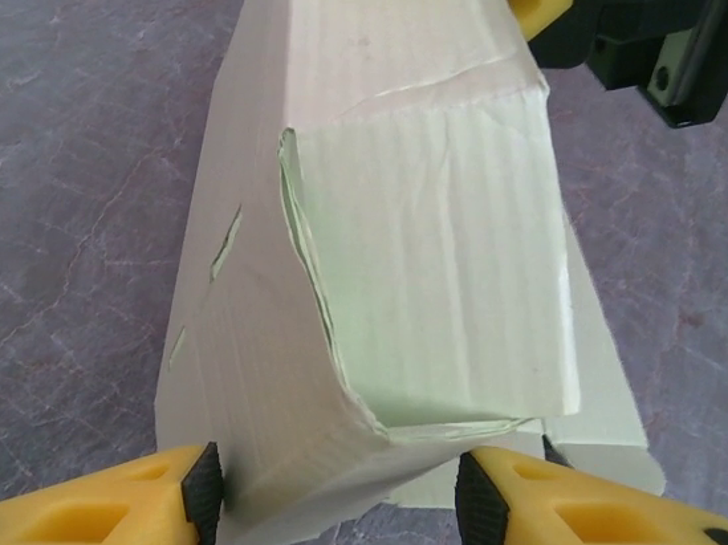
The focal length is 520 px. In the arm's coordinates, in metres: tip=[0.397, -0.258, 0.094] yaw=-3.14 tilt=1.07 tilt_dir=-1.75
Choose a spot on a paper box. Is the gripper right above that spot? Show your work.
Paper box: at (373, 308)
Where the gripper would land: (339, 470)
Error right in the picture: about -0.007 m (as if seen from straight overhead; perspective puts the point's pixel right of the landing spot)
Error up in the picture: about 0.012 m
Picture right, in the arm's axes = (cos(yaw), sin(yaw)) = (cos(-3.14), sin(-3.14)) = (-1.000, -0.002)
Picture up, in the arm's axes = (-sin(yaw), cos(yaw)) = (0.002, -1.000)
Move = error right * picture right + error up * picture up = -0.007 * (-1.000, -0.002) + 0.012 * (0.002, -1.000) = (0.007, -0.012) m
Target = tip + move = (0.397, -0.258) + (0.007, -0.012) = (0.404, -0.270) m
Distance to move = sqrt(0.007^2 + (-0.012)^2) = 0.014 m
Lined up (within 0.02 m)? 0.014 < 0.02, so yes
